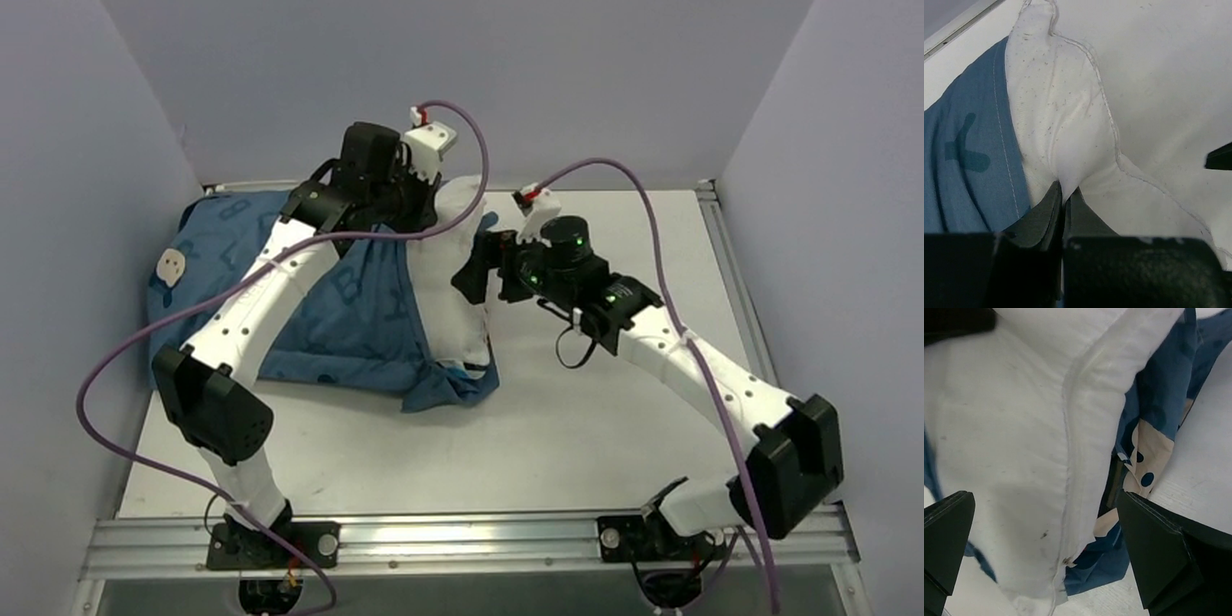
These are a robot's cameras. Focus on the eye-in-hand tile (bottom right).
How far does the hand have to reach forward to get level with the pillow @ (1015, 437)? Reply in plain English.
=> The along-axis distance from the fingertips to the pillow @ (1015, 437) works out to 5.0 cm.
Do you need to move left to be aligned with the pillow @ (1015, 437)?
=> yes
